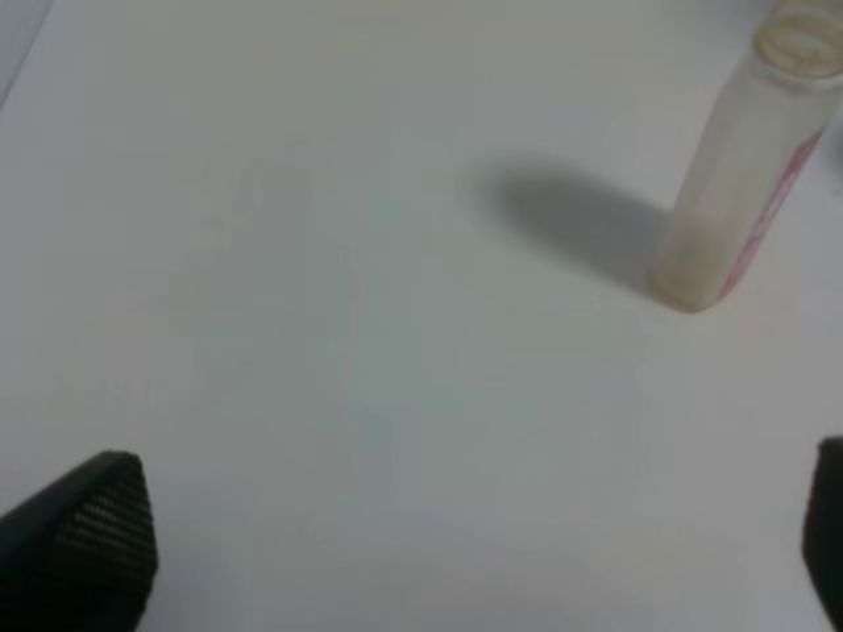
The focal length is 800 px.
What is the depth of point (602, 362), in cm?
40.8
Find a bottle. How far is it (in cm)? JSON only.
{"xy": [743, 171], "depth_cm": 35.6}
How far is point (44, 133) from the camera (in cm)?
50.6
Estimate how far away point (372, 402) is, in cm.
39.1
